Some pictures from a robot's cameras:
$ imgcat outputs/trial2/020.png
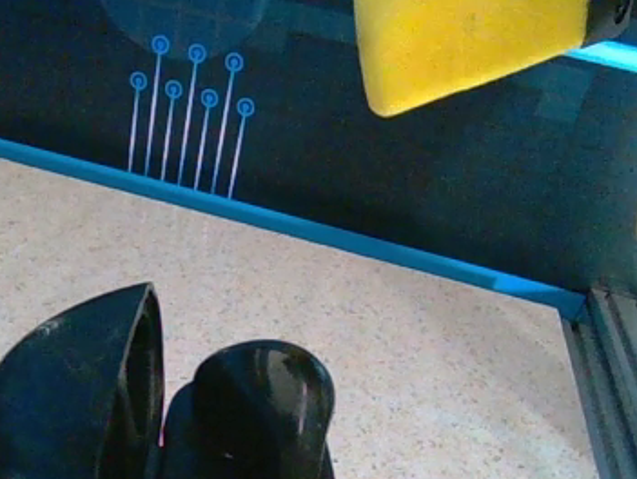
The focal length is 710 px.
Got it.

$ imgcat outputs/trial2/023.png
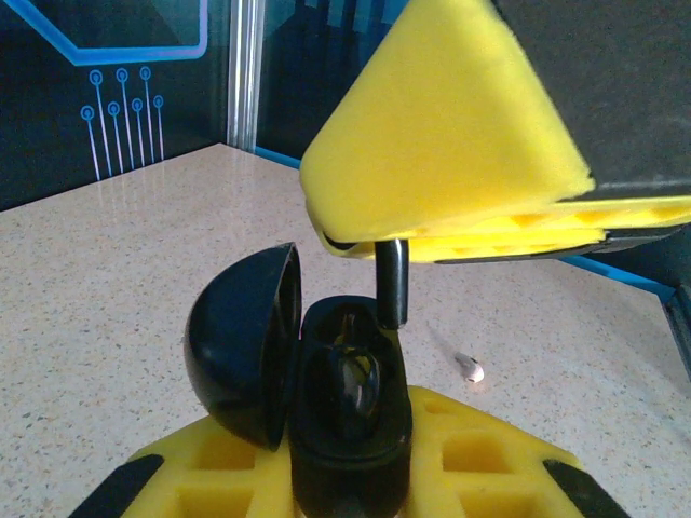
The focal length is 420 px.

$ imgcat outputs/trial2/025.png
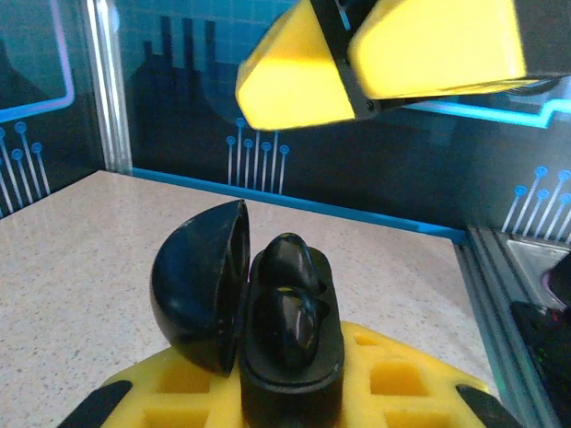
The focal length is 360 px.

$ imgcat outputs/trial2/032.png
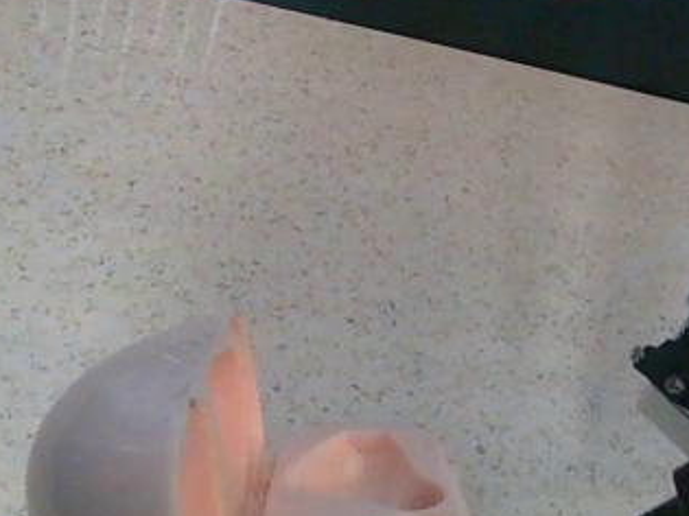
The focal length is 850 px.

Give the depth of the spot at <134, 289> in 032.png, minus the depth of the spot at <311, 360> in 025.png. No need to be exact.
31 cm.

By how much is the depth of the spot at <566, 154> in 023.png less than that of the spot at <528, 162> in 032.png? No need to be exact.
50 cm.

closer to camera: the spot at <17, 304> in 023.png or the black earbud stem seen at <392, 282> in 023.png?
The black earbud stem seen at <392, 282> in 023.png.

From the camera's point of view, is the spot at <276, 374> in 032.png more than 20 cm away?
Yes.

